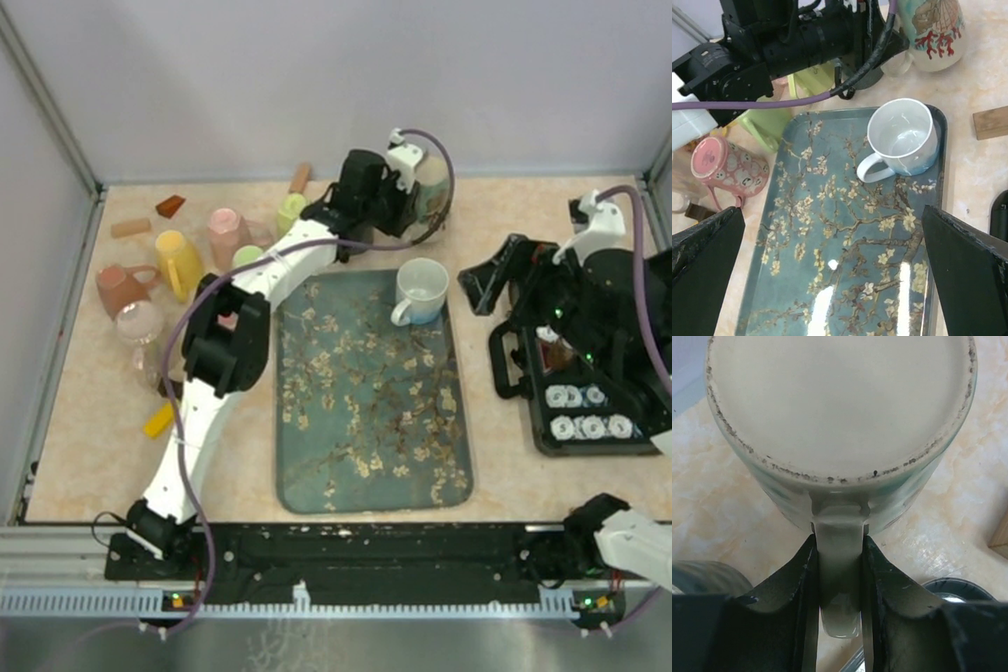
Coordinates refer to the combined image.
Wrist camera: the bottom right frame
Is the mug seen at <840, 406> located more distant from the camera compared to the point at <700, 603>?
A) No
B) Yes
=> B
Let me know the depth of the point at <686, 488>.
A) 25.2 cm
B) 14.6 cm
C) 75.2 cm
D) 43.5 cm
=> A
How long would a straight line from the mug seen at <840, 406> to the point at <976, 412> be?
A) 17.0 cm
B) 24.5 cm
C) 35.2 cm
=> B
